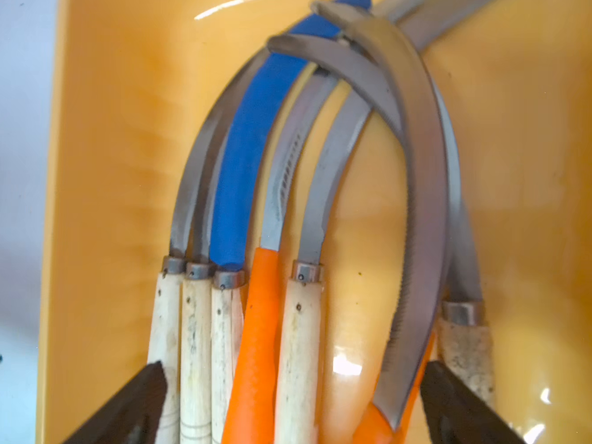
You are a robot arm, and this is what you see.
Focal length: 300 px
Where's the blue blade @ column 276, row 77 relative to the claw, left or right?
Should be left.

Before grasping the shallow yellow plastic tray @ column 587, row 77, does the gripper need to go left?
no

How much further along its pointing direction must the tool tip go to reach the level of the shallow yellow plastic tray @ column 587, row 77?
7.6 cm forward.

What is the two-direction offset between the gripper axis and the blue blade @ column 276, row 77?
The gripper should go 1.4 cm left and 7.5 cm up.

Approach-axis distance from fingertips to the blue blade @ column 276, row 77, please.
12.3 cm in the pointing direction.

